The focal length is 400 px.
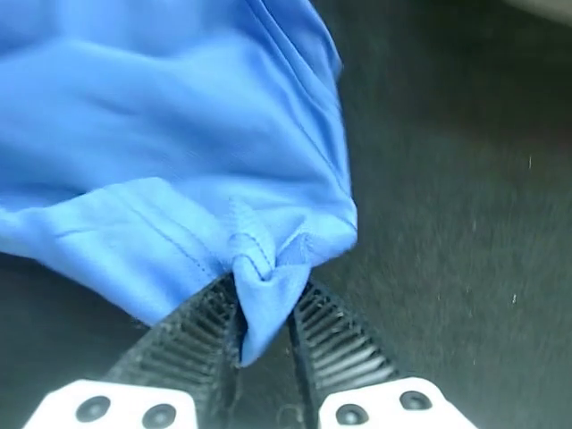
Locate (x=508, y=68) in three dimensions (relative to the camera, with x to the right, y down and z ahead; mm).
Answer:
(102, -63, 183)

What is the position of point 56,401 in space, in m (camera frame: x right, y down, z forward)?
(-0.041, 0.035, 0.073)

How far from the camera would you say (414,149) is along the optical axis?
0.614 ft

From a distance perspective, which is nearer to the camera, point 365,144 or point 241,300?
point 241,300

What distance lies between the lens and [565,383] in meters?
0.202

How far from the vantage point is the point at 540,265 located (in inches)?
7.71

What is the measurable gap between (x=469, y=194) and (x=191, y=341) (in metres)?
0.150

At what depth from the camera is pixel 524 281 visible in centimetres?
19.7

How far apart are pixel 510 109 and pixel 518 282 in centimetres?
8.2

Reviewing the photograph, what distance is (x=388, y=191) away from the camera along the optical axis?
7.45 inches

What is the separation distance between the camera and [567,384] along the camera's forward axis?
0.202 meters

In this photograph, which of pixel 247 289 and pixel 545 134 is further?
pixel 545 134

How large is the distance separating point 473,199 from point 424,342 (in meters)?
0.073

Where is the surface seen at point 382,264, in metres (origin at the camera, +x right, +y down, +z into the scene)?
(0.048, 0.027, 0.194)

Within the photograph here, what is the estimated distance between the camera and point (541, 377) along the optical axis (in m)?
0.202

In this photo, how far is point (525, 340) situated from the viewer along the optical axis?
7.88 inches

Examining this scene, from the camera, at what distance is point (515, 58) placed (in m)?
0.183

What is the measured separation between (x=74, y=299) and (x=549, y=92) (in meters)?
0.238

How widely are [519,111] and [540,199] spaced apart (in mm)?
43

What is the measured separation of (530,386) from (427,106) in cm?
14.8

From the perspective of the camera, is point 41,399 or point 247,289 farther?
point 41,399
